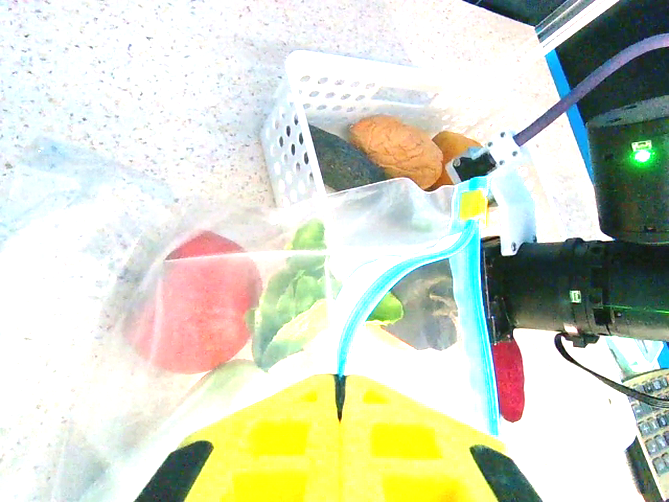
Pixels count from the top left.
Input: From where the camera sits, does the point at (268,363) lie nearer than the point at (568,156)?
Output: yes
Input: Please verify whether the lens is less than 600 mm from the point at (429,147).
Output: yes
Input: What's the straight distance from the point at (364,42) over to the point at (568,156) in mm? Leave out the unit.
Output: 361
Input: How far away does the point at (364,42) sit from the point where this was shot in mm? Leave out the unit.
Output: 441
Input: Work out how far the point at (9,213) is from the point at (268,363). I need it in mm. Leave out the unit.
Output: 176
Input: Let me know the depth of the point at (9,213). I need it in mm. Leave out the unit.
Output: 238
